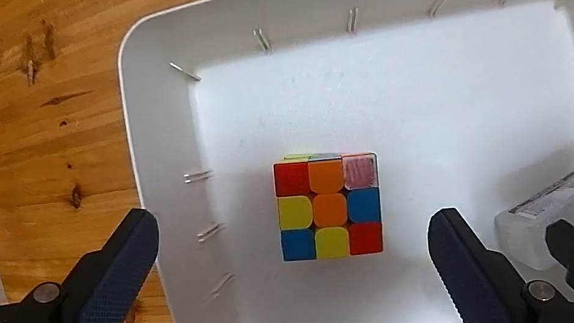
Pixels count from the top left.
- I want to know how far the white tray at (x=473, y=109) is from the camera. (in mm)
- Maybe 232 millimeters.
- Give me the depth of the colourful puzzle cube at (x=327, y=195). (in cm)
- About 18.7 centimeters.
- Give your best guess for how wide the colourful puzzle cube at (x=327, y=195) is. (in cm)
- About 5.2 centimeters, judging by the image.
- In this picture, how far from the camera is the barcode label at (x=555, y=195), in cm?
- 19.1 centimeters.
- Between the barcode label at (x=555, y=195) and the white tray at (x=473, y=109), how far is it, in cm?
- ~8.1 centimeters
